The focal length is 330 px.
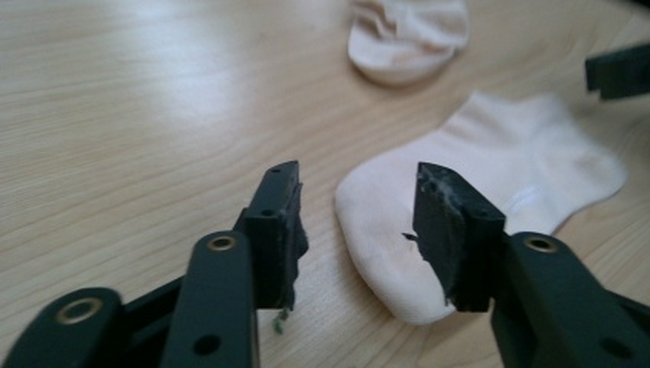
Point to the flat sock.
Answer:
(474, 177)

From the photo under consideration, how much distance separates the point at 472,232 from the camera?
7.3 cm

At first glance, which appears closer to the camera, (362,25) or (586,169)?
(586,169)

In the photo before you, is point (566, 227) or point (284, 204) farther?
point (566, 227)

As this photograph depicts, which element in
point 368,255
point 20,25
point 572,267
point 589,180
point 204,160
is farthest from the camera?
point 20,25

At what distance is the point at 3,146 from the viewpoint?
0.502 feet

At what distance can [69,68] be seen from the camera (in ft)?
0.633

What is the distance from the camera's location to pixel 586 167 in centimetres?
19.5

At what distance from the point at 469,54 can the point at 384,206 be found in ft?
0.602

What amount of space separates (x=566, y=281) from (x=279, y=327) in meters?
0.092

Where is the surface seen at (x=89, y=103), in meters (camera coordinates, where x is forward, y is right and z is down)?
(0.177, -0.126, -0.043)

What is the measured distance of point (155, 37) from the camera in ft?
0.734

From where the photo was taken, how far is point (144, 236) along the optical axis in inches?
5.30

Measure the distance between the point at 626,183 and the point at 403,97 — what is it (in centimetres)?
13.9

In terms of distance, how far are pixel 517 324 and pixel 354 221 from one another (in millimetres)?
86

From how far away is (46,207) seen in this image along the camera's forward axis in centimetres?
13.7

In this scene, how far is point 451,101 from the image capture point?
0.726 ft

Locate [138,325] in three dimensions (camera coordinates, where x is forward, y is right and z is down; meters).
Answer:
(0.066, -0.037, 0.028)
